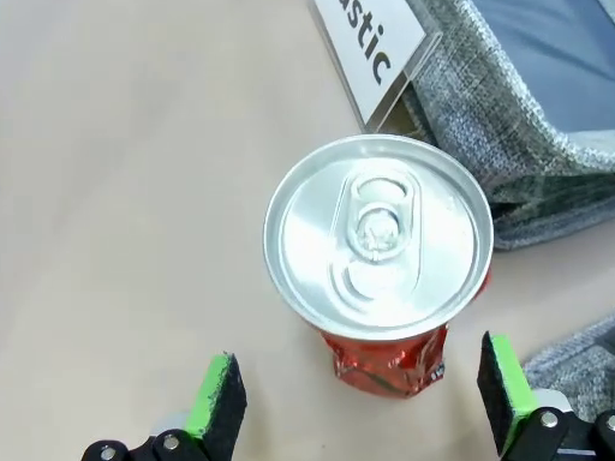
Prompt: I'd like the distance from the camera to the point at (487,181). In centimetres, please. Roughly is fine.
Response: 16 centimetres

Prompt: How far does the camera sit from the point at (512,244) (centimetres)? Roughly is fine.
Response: 20 centimetres

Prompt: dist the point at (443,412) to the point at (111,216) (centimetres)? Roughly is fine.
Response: 21 centimetres

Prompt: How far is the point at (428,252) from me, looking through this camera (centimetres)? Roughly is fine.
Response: 9 centimetres

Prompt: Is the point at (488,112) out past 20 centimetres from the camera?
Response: No

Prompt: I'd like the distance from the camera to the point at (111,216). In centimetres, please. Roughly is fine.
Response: 23 centimetres

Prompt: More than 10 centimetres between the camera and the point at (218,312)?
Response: Yes

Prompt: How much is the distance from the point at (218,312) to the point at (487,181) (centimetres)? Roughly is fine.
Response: 14 centimetres

